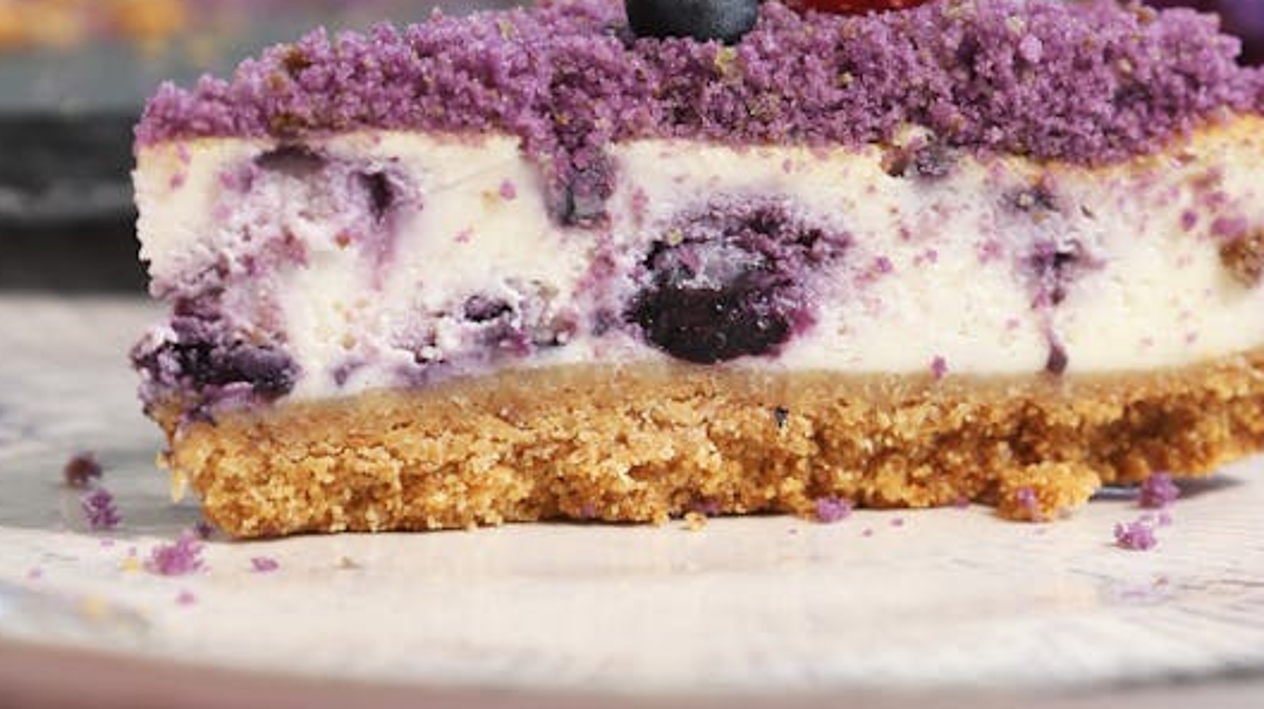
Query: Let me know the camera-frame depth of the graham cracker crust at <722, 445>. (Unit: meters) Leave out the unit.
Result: 0.434
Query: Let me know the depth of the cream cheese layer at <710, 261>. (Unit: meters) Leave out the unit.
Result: 0.435
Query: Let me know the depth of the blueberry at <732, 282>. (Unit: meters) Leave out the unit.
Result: 0.436
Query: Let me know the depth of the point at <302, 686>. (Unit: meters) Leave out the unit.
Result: 0.353
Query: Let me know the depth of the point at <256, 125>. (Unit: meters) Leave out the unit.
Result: 0.426
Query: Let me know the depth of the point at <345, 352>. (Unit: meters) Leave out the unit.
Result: 0.431
